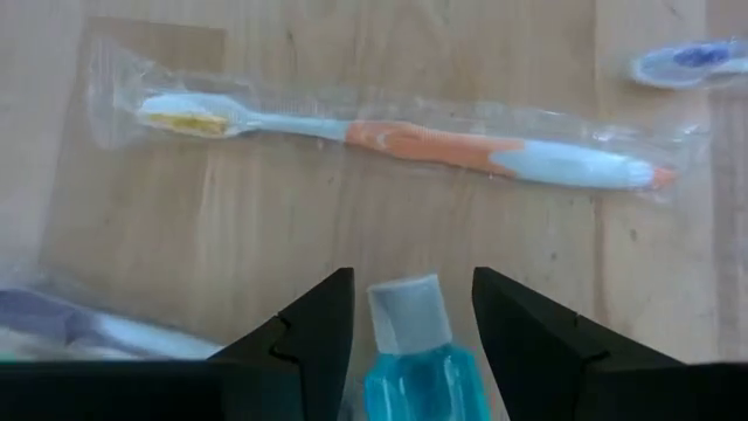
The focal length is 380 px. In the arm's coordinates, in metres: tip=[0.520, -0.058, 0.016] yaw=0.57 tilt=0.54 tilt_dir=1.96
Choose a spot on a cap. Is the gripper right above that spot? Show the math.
Cap: at (406, 315)
Going straight down, the gripper lands at: (411, 280)
Gap right in the picture ~ -0.002 m
Gap up in the picture ~ -0.011 m
Picture right, in the arm's axes = (cos(yaw), sin(yaw)) = (cos(0.57), sin(0.57)) = (0.842, 0.540)
Picture up, in the arm's axes = (-sin(yaw), cos(yaw)) = (-0.540, 0.842)
Move = gap right * picture right + gap up * picture up = -0.002 * (0.842, 0.540) + (-0.011) * (-0.540, 0.842) = (0.004, -0.010) m
New position = tip + move = (0.520, -0.058) + (0.004, -0.010) = (0.524, -0.068) m
Distance to move = sqrt(0.004**2 + (-0.010)**2) = 0.011 m
Lined up (within 0.02 m)? 0.011 < 0.02, so yes
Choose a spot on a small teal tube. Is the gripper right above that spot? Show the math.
Small teal tube: at (415, 374)
Going straight down, the gripper lands at: (411, 280)
Gap right in the picture ~ 0.000 m
Gap up in the picture ~ -0.026 m
Picture right, in the arm's axes = (cos(yaw), sin(yaw)) = (cos(0.57), sin(0.57)) = (0.842, 0.540)
Picture up, in the arm's axes = (-sin(yaw), cos(yaw)) = (-0.540, 0.842)
Move = gap right * picture right + gap up * picture up = 0.000 * (0.842, 0.540) + (-0.026) * (-0.540, 0.842) = (0.014, -0.022) m
New position = tip + move = (0.520, -0.058) + (0.014, -0.022) = (0.534, -0.080) m
Distance to move = sqrt(0.014**2 + (-0.022)**2) = 0.026 m
Lined up (within 0.02 m)? 0.026 >= 0.02, so no
